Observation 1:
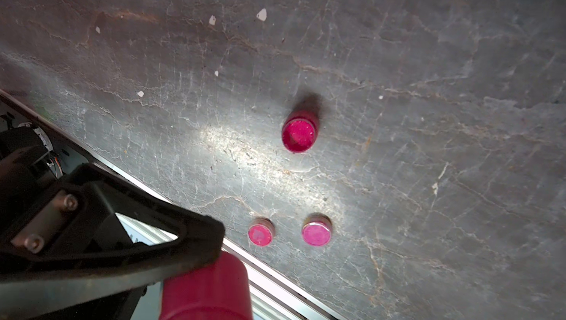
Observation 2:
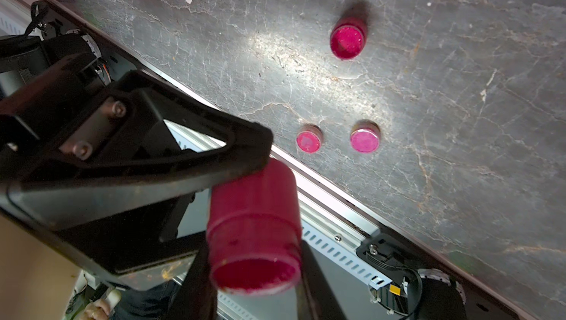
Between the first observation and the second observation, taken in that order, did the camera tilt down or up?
Down.
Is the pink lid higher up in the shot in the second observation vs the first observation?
Yes.
